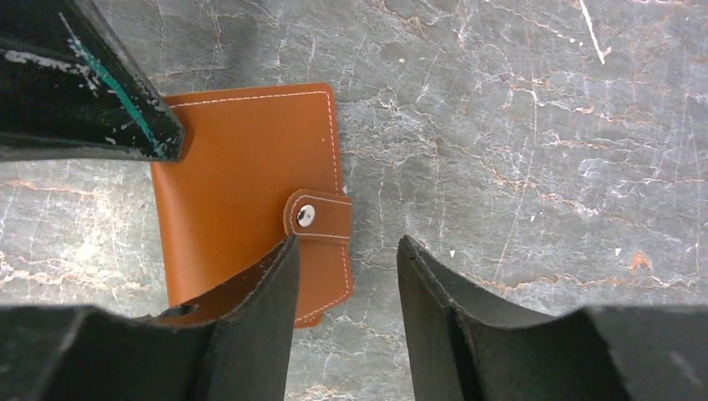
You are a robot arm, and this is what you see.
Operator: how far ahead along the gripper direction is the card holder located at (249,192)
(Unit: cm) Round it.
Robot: 1 cm
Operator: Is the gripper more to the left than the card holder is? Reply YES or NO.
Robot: NO
